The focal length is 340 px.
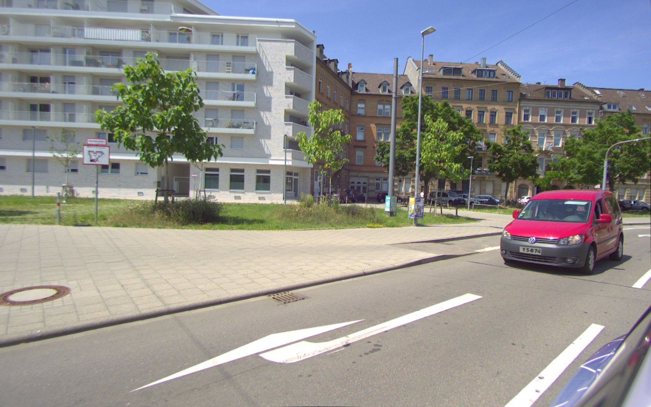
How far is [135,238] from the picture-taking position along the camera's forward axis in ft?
27.6

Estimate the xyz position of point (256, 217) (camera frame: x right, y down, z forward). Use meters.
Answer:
(-2.95, 0.77, 15.33)

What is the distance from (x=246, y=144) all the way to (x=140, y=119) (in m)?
24.8

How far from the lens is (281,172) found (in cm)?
3636

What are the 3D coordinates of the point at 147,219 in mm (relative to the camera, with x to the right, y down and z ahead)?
(-5842, 652, 11323)

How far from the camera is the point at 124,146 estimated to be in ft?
38.2

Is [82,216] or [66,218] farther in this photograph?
[82,216]

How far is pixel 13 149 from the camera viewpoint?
1382 inches

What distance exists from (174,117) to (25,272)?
727 centimetres

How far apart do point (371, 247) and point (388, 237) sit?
227 cm

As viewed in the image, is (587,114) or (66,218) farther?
(587,114)

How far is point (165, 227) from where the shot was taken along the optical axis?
1055cm

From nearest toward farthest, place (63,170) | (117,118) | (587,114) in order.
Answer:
(117,118) → (63,170) → (587,114)

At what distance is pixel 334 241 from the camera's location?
9.59 metres

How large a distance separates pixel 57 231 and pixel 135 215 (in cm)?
284

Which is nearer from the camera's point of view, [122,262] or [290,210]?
[122,262]

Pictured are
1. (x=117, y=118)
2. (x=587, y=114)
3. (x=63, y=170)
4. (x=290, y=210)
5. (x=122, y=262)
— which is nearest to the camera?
(x=122, y=262)

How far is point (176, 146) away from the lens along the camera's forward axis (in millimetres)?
12527

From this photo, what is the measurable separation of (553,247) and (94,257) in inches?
361

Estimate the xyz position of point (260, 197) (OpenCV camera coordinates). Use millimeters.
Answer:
(-6541, -265, 36364)

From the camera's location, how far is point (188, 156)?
12800mm

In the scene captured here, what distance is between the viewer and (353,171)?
51267mm

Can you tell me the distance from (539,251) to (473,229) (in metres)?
7.56
